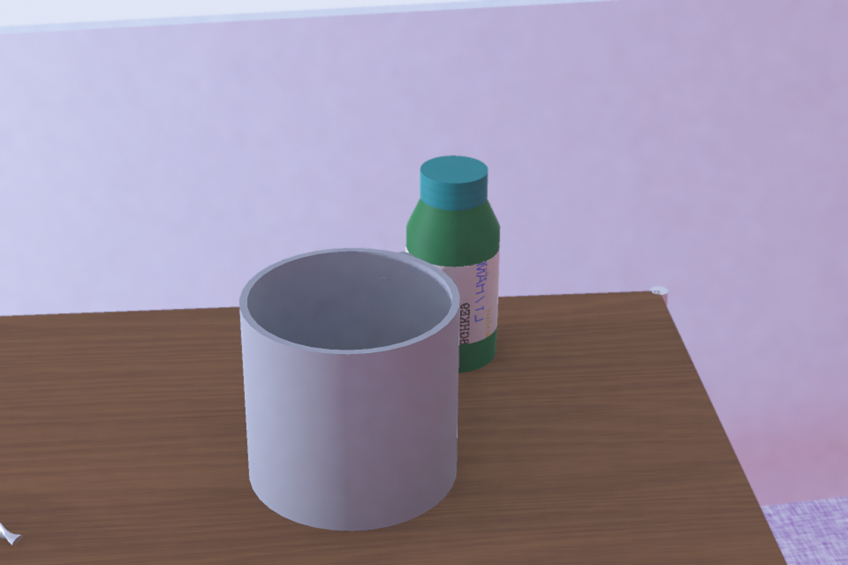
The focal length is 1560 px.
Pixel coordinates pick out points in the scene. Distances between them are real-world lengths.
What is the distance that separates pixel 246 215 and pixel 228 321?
66.2cm

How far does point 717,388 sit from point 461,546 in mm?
1037

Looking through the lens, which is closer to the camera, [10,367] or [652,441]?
[652,441]

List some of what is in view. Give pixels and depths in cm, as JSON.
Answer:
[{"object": "mug", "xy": [352, 404], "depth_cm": 58.1}]

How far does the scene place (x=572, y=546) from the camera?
1.973ft

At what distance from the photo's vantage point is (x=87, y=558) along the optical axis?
59.3cm

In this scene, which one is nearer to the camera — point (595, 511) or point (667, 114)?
point (595, 511)

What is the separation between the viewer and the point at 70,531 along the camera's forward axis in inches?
23.93

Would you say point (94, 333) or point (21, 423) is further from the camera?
point (94, 333)

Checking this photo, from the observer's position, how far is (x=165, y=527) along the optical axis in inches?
24.03

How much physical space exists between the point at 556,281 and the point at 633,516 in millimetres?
890

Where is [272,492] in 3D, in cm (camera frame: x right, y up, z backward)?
(-6.0, -8.3, -61.6)

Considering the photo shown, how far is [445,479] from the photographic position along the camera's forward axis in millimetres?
625

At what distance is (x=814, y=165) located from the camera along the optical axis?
1.495 meters

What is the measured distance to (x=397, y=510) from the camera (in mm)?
610

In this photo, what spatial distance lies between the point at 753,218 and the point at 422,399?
976 mm

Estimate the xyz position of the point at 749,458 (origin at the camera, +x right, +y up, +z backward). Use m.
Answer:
(0.344, -0.186, -1.649)

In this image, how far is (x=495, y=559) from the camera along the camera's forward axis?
594 mm
